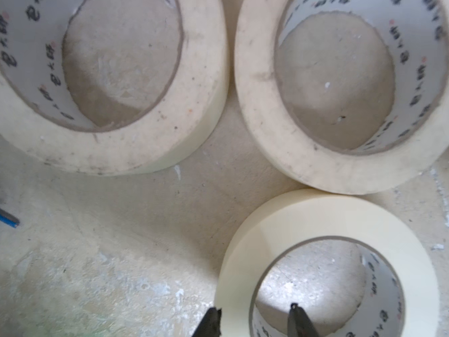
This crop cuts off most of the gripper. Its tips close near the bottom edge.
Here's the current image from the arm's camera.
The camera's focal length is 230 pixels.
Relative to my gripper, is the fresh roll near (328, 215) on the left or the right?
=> Right.
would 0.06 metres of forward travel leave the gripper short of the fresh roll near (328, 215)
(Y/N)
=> N.
